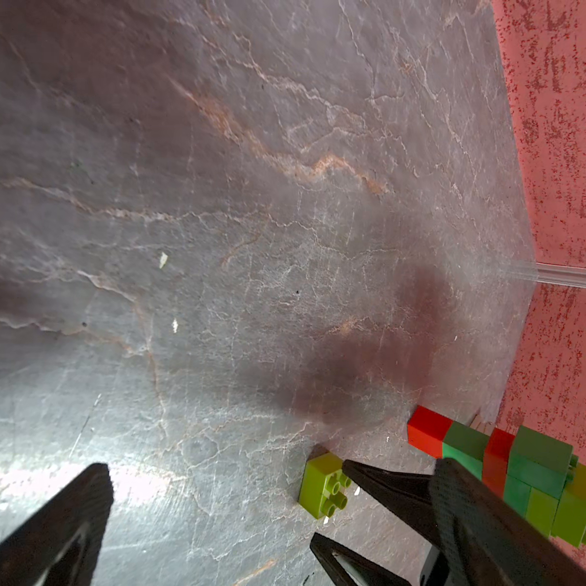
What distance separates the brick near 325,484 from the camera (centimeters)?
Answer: 23.7 centimeters
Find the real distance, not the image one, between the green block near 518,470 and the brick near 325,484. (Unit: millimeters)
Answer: 190 millimeters
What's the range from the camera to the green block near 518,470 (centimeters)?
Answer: 29.2 centimeters
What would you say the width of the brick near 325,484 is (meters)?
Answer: 0.033 meters
